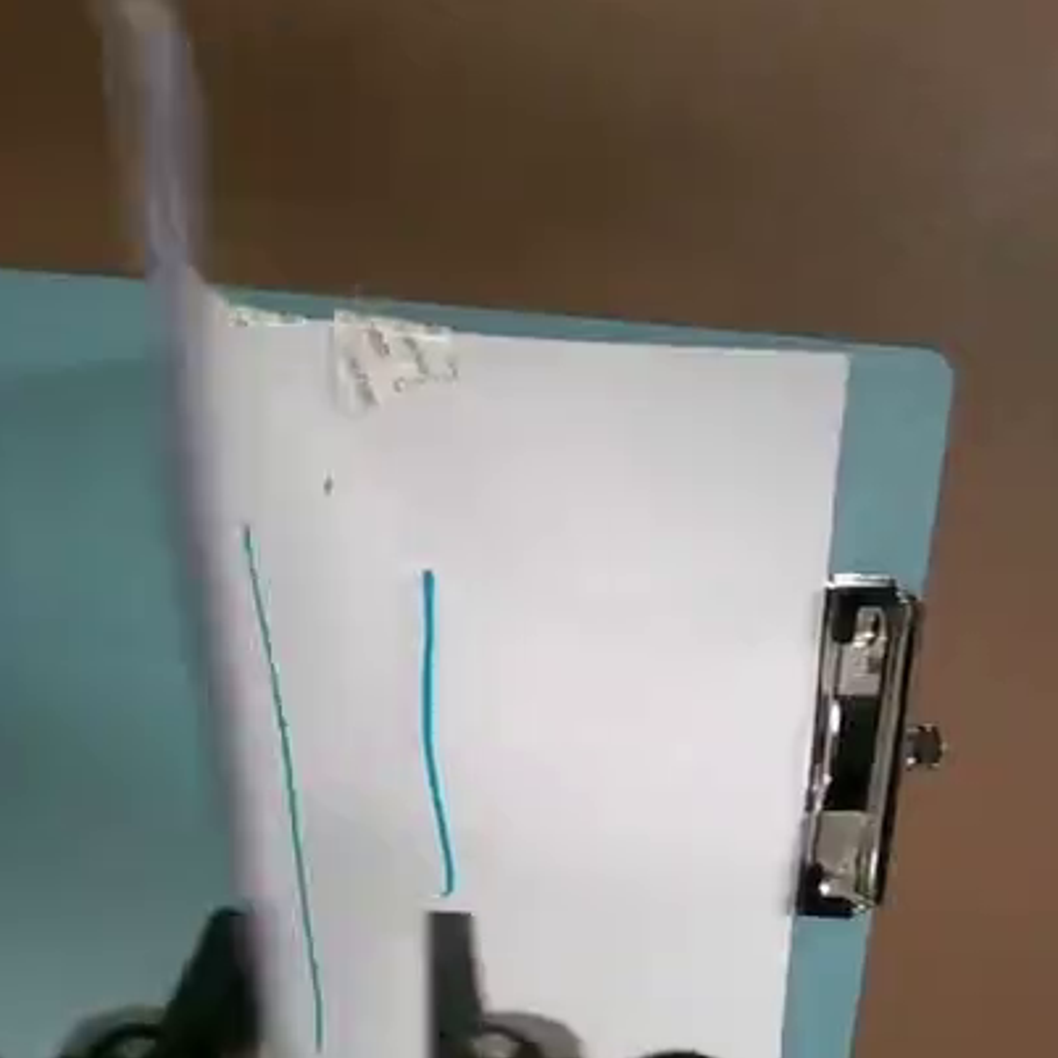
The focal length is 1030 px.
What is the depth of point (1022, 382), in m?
0.276
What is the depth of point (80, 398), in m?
0.239
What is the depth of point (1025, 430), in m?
0.279
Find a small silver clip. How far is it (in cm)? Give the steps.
Pixel: (861, 738)
Endpoints: (861, 911), (892, 579)
Span in the image = √((892 − 861)² + (911 − 579)²) = 333 px
Real span ≈ 9.7 cm
Depth = focal length × real span ÷ span in the image = 1030 × 9.7 ÷ 333 = 30.0 cm
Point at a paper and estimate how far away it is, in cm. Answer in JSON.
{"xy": [517, 601], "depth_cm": 26.2}
